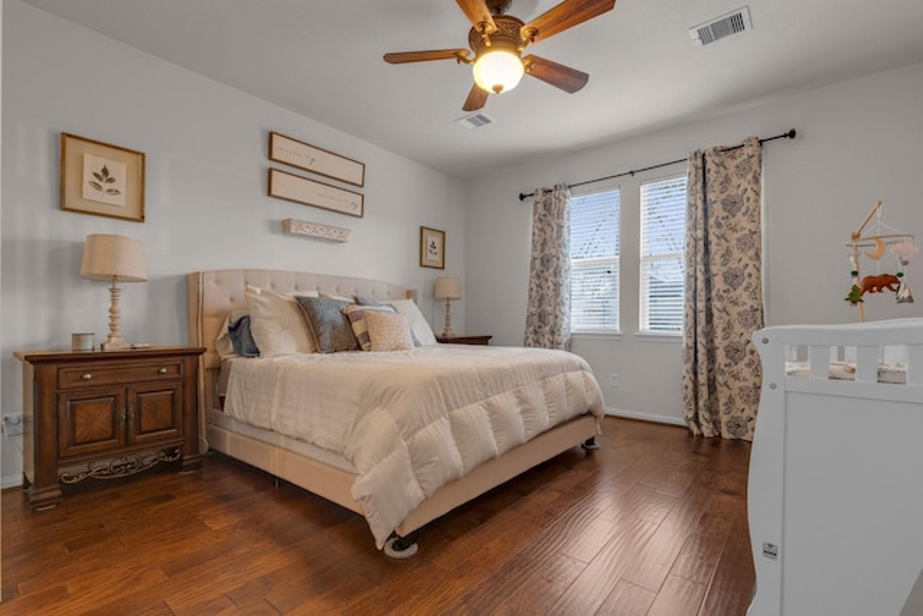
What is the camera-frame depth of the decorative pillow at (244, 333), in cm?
288.4
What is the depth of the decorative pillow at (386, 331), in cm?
298.6
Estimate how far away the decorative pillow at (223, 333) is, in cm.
295.1
